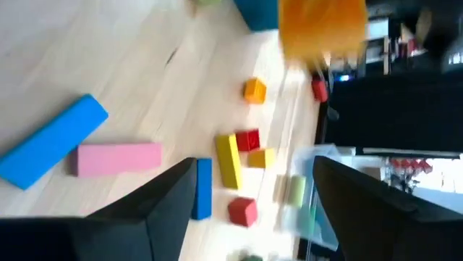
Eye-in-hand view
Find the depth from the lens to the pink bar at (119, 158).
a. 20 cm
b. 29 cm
a

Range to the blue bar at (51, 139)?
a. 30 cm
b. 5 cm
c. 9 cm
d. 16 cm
d

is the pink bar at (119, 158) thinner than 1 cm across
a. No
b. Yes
a

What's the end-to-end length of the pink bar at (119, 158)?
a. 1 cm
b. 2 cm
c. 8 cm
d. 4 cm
c

